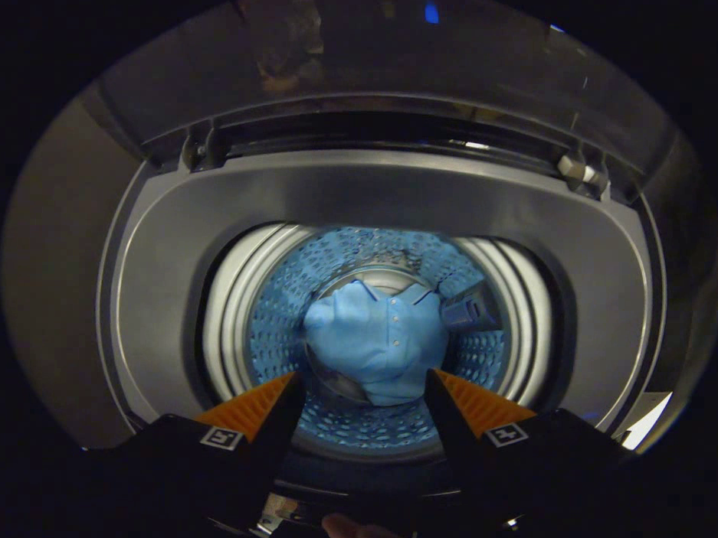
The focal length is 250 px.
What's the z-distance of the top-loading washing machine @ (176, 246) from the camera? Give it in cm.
14.8 cm, roughly.

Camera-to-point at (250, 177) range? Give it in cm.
About 12.6 cm from the camera.

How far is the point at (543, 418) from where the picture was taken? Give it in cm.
Maybe 5.9 cm.

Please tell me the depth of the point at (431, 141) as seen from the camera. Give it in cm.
The depth is 12.3 cm.

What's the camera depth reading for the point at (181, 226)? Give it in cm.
The point at (181, 226) sits about 14.5 cm away.

